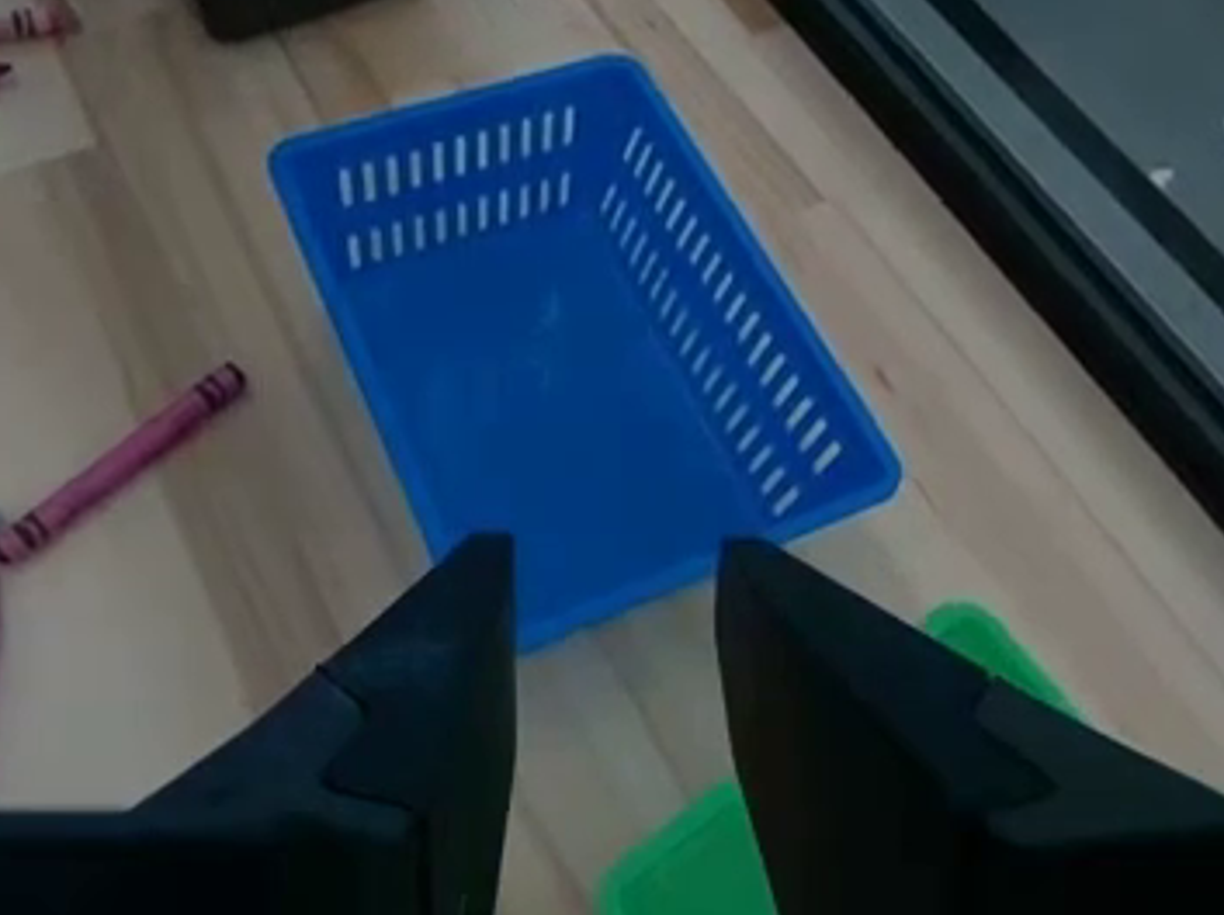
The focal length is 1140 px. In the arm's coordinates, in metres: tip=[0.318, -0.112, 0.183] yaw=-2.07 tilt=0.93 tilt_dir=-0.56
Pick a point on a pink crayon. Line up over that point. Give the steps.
Pink crayon: pixel (29, 22)
Spot straight below the gripper: (498, 893)
Error right in the image ≈ -0.168 m
Error up in the image ≈ 0.272 m
Image right, in the arm's axes = (cos(yaw), sin(yaw)) = (cos(-2.07), sin(-2.07)) = (-0.479, -0.878)
Image up, in the arm's axes = (-sin(yaw), cos(yaw)) = (0.878, -0.479)
Move = error right * image right + error up * image up = -0.168 * (-0.479, -0.878) + 0.272 * (0.878, -0.479) = (0.319, 0.017) m
Goal = tip + move = (0.318, -0.112) + (0.319, 0.017) = (0.637, -0.095) m
Distance to move = sqrt(0.319^2 + 0.017^2) = 0.319 m
Already lined up (within 0.02 m)? 0.319 >= 0.02, so no
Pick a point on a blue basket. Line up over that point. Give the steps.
Blue basket: pixel (622, 417)
Spot straight below the gripper: (498, 893)
Error right in the image ≈ 0.034 m
Error up in the image ≈ 0.130 m
Image right, in the arm's axes = (cos(yaw), sin(yaw)) = (cos(-2.07), sin(-2.07)) = (-0.479, -0.878)
Image up, in the arm's axes = (-sin(yaw), cos(yaw)) = (0.878, -0.479)
Move = error right * image right + error up * image up = 0.034 * (-0.479, -0.878) + 0.130 * (0.878, -0.479) = (0.098, -0.092) m
Goal = tip + move = (0.318, -0.112) + (0.098, -0.092) = (0.416, -0.204) m
Distance to move = sqrt(0.098^2 + (-0.092)^2) = 0.134 m
Already lined up (within 0.02 m)? 0.134 >= 0.02, so no
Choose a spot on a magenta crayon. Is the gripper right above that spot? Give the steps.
Magenta crayon: pixel (220, 386)
Spot straight below the gripper: (498, 893)
Error right in the image ≈ -0.083 m
Error up in the image ≈ 0.130 m
Image right, in the arm's axes = (cos(yaw), sin(yaw)) = (cos(-2.07), sin(-2.07)) = (-0.479, -0.878)
Image up, in the arm's axes = (-sin(yaw), cos(yaw)) = (0.878, -0.479)
Move = error right * image right + error up * image up = -0.083 * (-0.479, -0.878) + 0.130 * (0.878, -0.479) = (0.154, 0.011) m
Goal = tip + move = (0.318, -0.112) + (0.154, 0.011) = (0.472, -0.101) m
Distance to move = sqrt(0.154^2 + 0.011^2) = 0.154 m
Lined up (within 0.02 m)? 0.154 >= 0.02, so no
